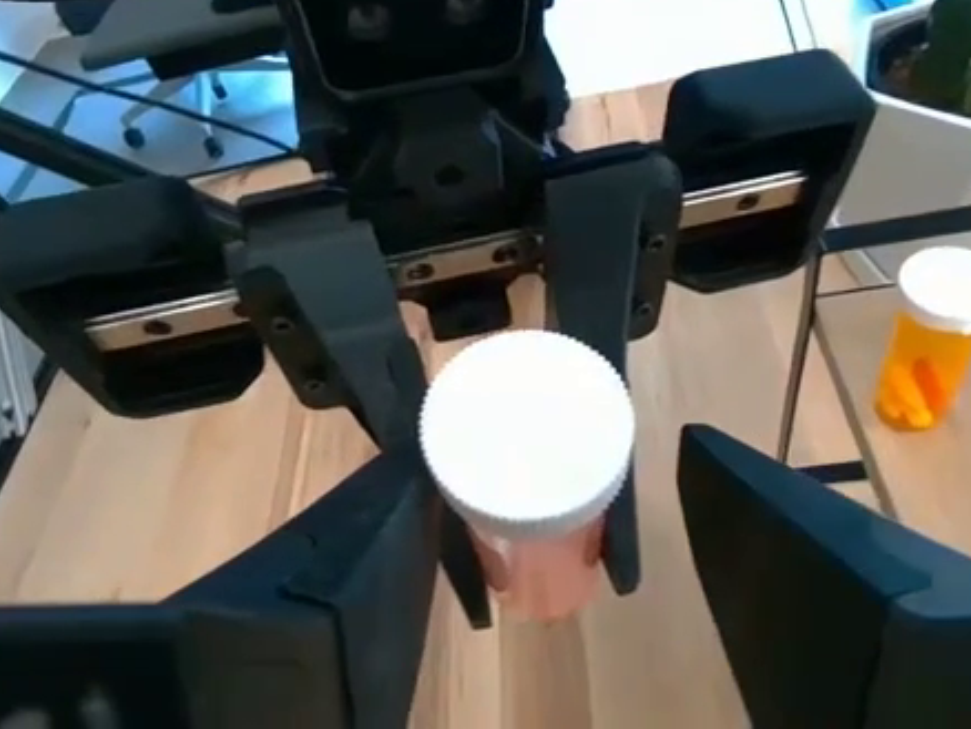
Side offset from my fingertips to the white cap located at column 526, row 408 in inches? 0.3 to the left
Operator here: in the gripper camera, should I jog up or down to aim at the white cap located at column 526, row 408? up
